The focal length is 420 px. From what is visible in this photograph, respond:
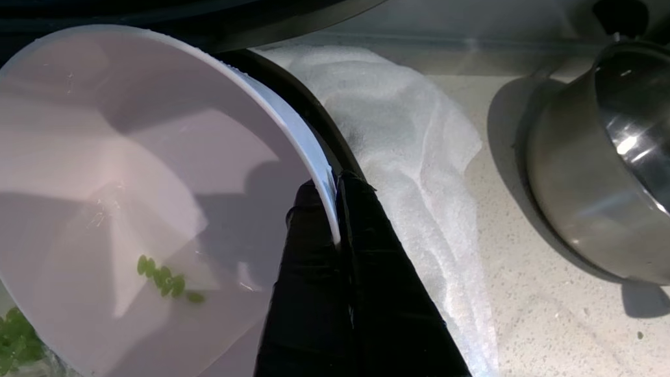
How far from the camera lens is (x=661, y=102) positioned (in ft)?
1.831

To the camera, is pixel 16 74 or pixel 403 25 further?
pixel 403 25

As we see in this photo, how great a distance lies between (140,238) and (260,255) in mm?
58

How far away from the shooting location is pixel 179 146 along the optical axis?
0.175 metres

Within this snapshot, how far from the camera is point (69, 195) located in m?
0.173

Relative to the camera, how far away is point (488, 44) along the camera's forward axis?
56.0cm

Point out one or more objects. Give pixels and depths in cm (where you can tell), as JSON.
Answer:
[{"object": "tipped bowl", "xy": [134, 210], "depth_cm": 18.6}, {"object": "steel pan", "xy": [635, 166]}]

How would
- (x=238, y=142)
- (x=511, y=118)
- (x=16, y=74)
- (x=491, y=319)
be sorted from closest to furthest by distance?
(x=16, y=74) < (x=238, y=142) < (x=491, y=319) < (x=511, y=118)

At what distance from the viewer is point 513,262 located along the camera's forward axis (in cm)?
47.0

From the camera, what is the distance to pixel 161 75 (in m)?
0.149

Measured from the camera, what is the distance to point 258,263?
0.592 ft

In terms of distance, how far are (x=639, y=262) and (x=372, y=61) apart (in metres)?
0.345

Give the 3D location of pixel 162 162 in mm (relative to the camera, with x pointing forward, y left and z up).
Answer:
(180, 76, 11)

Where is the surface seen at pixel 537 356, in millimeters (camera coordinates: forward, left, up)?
(427, -203, -170)

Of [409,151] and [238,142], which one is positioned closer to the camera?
[238,142]

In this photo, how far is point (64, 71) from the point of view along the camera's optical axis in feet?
0.447

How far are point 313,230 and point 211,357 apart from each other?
0.099m

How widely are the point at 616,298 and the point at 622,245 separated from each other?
0.101 meters
